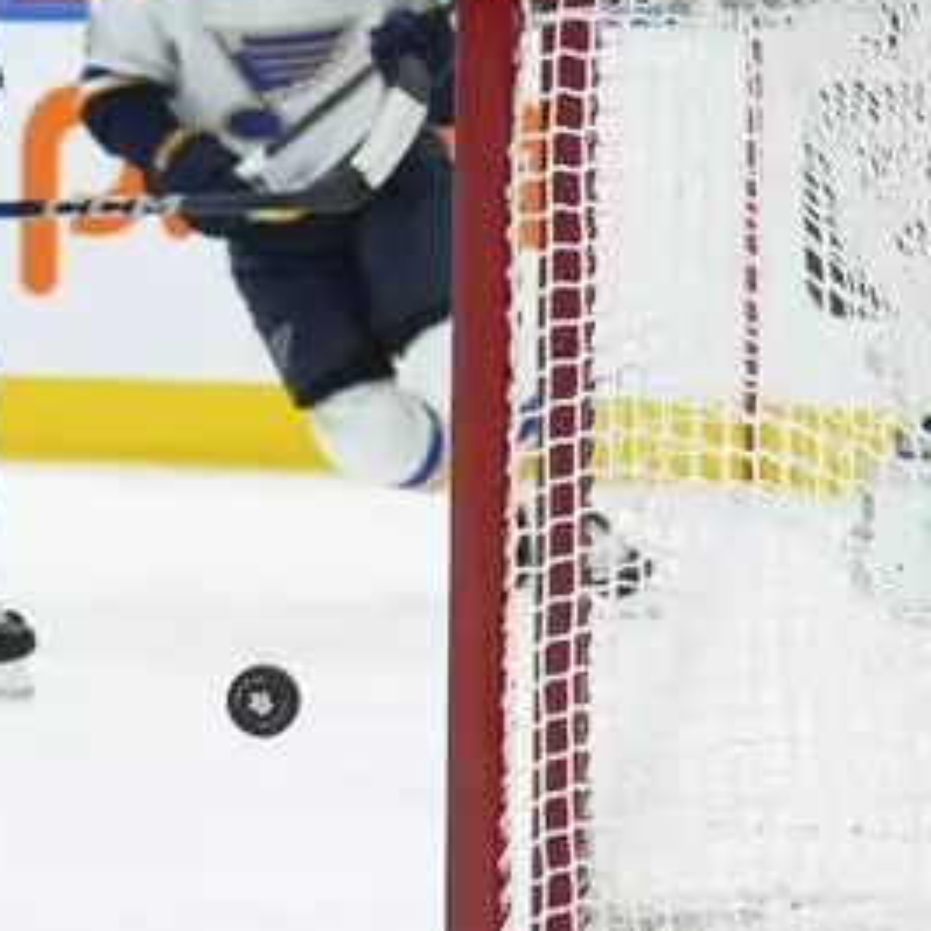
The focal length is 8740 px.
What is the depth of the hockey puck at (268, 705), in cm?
854.7
